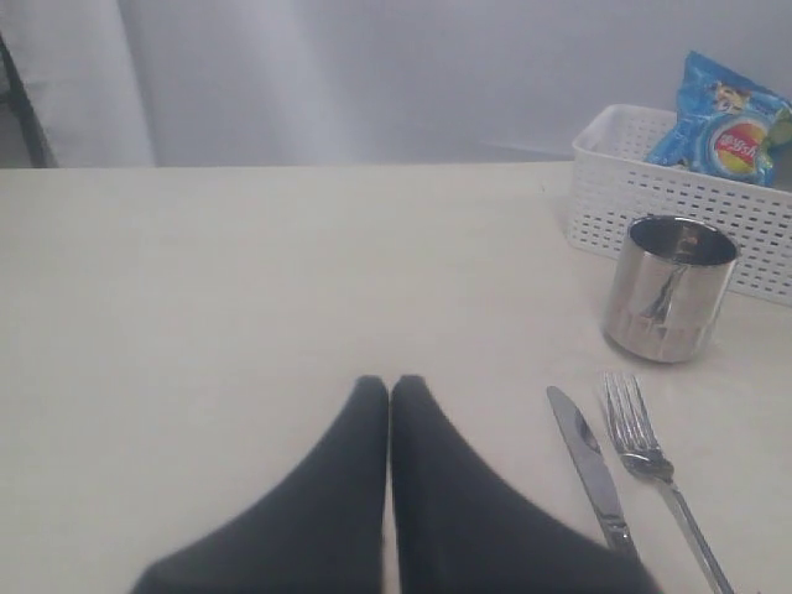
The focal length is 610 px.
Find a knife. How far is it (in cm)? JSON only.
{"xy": [588, 464], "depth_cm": 33.6}
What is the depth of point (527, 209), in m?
0.601
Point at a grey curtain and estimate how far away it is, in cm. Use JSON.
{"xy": [371, 74], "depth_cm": 83.7}
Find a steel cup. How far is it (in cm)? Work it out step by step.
Position in the image: (668, 287)
Opposite edges: (641, 358), (692, 218)
Span in the image = √((692 - 641)² + (358 - 218)²) = 149 px
Actual span ≈ 9.8 cm
Depth = focal length · actual span / span in the image = 610 · 9.8 / 149 = 40.1 cm
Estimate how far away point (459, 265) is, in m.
0.511
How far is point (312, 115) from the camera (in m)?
0.858
